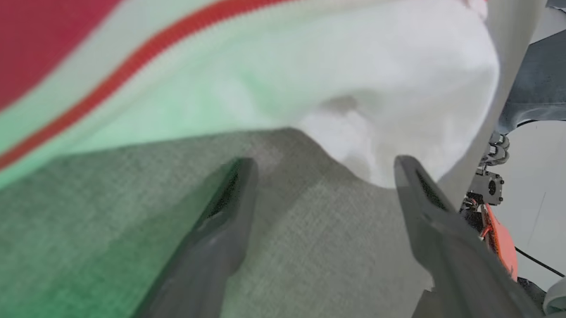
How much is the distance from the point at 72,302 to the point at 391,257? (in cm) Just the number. 10.6
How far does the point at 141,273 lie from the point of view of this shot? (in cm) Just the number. 9.3
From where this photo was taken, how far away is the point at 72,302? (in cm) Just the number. 8.7
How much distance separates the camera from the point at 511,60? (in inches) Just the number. 6.8
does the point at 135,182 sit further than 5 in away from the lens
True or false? False.
